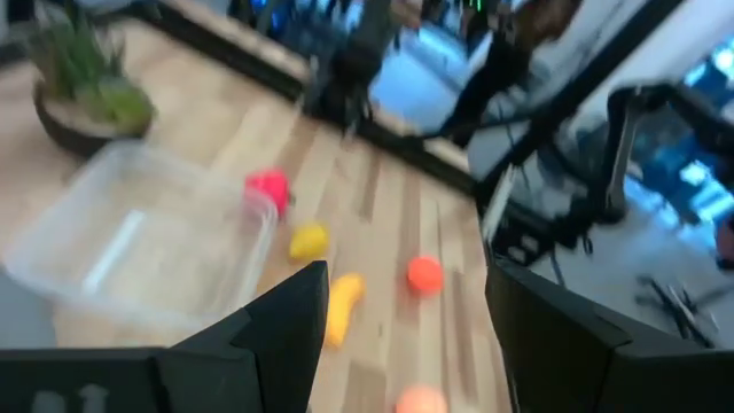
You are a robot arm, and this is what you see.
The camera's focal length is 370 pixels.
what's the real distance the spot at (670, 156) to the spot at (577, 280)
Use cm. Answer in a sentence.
From the spot at (670, 156) to the spot at (577, 280) it is 216.0 cm.
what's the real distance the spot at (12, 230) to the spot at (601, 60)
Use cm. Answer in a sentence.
From the spot at (12, 230) to the spot at (601, 60) it is 79.6 cm.
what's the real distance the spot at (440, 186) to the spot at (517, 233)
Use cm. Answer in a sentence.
From the spot at (440, 186) to the spot at (517, 233) it is 23.4 cm.
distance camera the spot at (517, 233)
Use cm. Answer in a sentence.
The spot at (517, 233) is at a depth of 86.3 cm.
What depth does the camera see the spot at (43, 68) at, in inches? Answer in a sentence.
The spot at (43, 68) has a depth from the camera of 14.2 in.
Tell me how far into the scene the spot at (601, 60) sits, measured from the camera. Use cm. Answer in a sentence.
Looking through the camera, the spot at (601, 60) is about 60.5 cm away.
